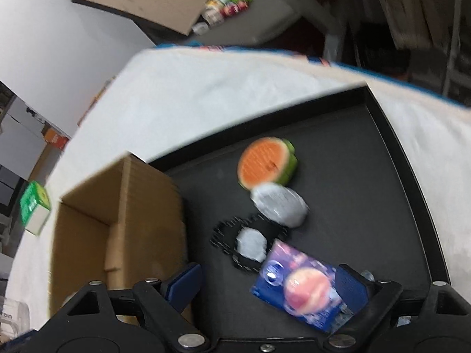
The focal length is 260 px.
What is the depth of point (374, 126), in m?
0.248
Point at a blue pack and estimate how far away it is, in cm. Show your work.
Location: (302, 288)
Opposite edges: (294, 316), (321, 262)
Span in pixels = sqrt((321 - 294)^2 + (316 - 262)^2) = 60 px
True span: about 4.8 cm
Distance from the camera = focal length * true span / span in pixels = 260 * 4.8 / 60 = 20.8 cm
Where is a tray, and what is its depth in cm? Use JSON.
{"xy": [364, 185], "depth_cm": 23.0}
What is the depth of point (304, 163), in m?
0.260
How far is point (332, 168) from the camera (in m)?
0.248
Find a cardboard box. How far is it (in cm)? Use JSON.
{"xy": [89, 219], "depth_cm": 29.3}
